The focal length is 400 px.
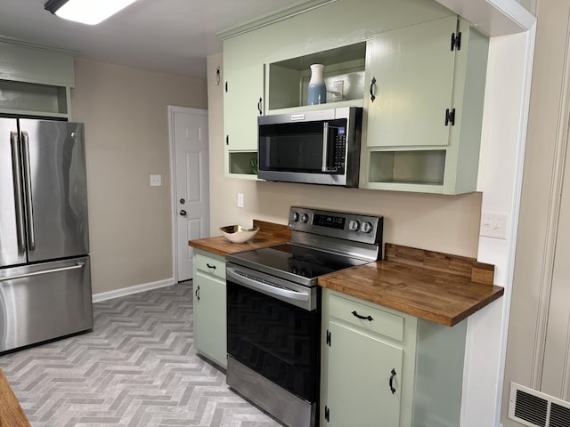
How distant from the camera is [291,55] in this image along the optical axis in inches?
94.0

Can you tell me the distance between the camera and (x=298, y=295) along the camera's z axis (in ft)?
6.52

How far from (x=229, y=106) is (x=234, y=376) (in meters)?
1.83

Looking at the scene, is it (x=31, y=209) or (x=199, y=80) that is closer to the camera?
(x=31, y=209)

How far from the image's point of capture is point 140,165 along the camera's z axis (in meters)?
4.22

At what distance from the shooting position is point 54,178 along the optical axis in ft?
10.0

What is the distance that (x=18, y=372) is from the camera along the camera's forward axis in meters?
2.77

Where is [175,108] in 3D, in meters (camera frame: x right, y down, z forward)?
(-1.22, -1.17, 4.41)

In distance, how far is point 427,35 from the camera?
1760 mm

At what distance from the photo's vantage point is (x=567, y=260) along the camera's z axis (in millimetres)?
1742

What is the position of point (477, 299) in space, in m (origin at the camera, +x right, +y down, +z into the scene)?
(0.82, 0.36, 1.69)

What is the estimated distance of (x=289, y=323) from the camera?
2.07 meters

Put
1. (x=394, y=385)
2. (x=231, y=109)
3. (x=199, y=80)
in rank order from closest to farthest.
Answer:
(x=394, y=385), (x=231, y=109), (x=199, y=80)

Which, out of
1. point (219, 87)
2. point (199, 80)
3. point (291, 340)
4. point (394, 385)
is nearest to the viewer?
point (394, 385)

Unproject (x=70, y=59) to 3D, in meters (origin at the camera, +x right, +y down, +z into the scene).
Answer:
(-1.79, -1.29, 3.33)

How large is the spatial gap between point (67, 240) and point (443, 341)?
281 cm

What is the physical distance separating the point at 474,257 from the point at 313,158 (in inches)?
37.9

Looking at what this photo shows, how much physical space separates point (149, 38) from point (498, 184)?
2.60 meters

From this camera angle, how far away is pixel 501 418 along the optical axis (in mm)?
1969

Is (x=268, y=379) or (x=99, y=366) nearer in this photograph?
(x=268, y=379)

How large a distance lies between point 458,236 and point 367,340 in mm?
704

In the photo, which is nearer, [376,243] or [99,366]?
[376,243]

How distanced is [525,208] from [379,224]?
28.6 inches
